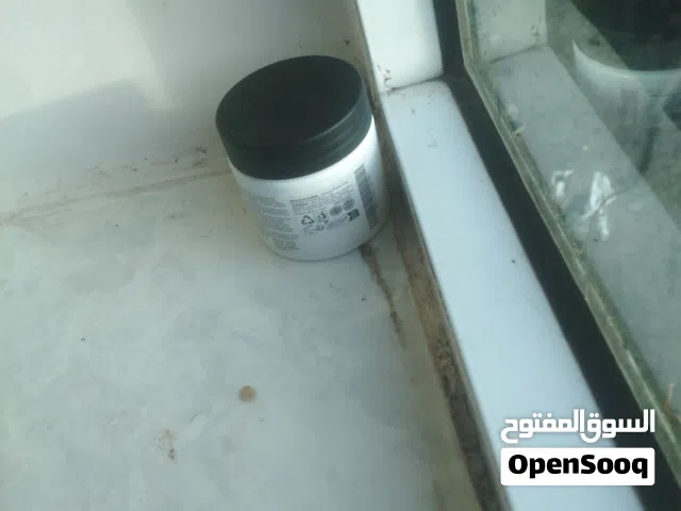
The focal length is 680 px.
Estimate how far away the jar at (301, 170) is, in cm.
30.5
